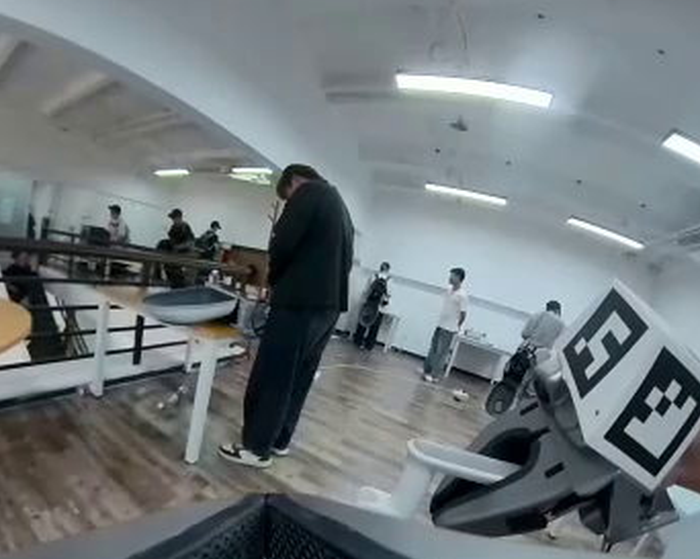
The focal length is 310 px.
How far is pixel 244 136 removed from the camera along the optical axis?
2.653 meters

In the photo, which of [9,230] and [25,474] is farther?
[9,230]

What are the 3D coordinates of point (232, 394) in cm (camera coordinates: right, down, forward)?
(-91.9, 91.1, 222.3)

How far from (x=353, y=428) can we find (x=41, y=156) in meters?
7.295

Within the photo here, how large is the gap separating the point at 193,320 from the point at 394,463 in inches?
66.19

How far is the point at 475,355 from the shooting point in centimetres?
573.4

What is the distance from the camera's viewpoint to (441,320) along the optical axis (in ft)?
15.318

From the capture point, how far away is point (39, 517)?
539 millimetres

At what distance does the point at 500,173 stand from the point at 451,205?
125.3 centimetres

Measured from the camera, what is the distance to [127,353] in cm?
200.1

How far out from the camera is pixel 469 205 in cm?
599.1

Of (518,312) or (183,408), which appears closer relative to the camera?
(183,408)

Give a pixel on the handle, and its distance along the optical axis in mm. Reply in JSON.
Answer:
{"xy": [455, 469], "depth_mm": 193}

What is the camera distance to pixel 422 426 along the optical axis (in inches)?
109.66

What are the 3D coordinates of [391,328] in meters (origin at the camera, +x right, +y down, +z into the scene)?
(0.824, 0.929, 6.071)

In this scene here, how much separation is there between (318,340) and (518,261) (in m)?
5.302

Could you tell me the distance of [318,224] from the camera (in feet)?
4.907

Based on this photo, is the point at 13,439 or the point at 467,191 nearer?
the point at 13,439
